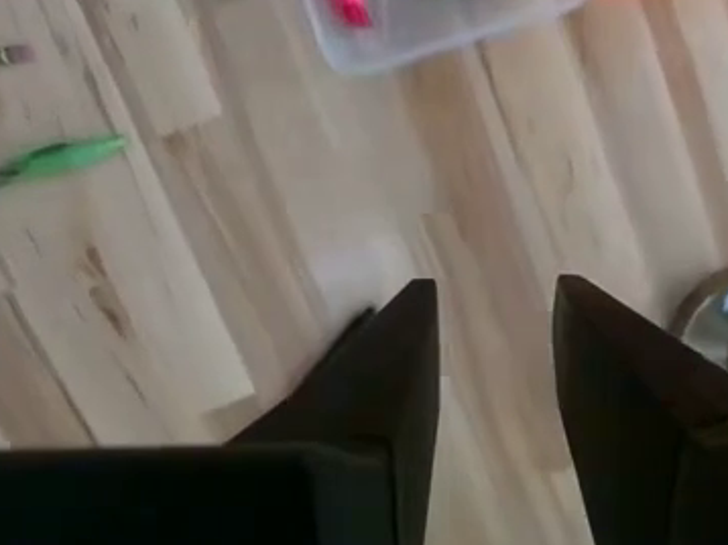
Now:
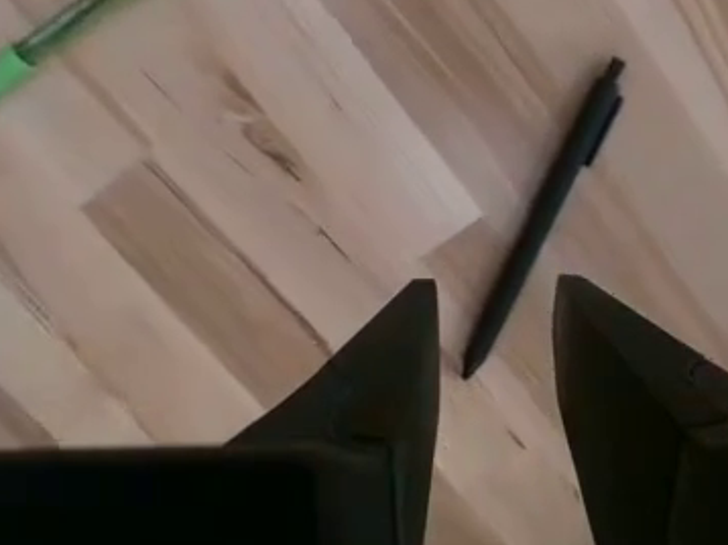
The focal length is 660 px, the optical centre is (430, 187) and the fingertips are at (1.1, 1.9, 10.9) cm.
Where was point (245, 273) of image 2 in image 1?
[56, 392]
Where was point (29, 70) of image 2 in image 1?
out of view
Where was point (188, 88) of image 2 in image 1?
[57, 251]
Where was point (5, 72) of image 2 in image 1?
out of view
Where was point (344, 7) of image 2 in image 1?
[190, 224]
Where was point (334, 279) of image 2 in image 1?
[132, 417]
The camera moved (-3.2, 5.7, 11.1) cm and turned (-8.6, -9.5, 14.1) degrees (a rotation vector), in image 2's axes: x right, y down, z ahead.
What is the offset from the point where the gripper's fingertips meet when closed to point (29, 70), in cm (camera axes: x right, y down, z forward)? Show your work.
Same point in image 1: out of view, so can't triangulate
Estimated depth ≈ 24.9 cm
Right of the camera ≈ -15.3 cm
Down from the camera ≈ -4.5 cm
From the fingertips = (right, down, depth) − fingertips = (-15.3, -4.5, 24.9) − (1.1, 1.9, 10.9) = (-16.4, -6.4, 14.0) cm
Would closing now pinch that exact spot? no
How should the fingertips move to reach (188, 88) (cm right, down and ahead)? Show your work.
Same point in image 1: (57, 251)
Lens distortion: small
Without the rotation = (57, 251) rotated by (8.6, 9.5, -14.1) degrees = (205, 220)
Parallax in y = 220 − 88 = 132 px
Pixels from centre = 220 − 187 = 33 px
Depth = (focal length × move down − pixels from centre × move ahead) ÷ parallax = (660 × 5.7 − 33 × 11.1) ÷ 132 = (3762 − 366.3) ÷ 132 = 3395.7 ÷ 132 = 25.7 cm
Right of the camera = (x − centre x) × depth ÷ focal length = (188 − 430) × 25.7 ÷ 660 = -9.4 cm
Down from the camera = (y − centre y) × depth ÷ focal length = (88 − 187) × 25.7 ÷ 660 = -3.9 cm
From the fingertips = (right, down, depth) − fingertips = (-9.4, -3.9, 25.7) − (1.1, 1.9, 10.9) = (-10.5, -5.8, 14.8) cm
Would closing now pinch that exact spot? no
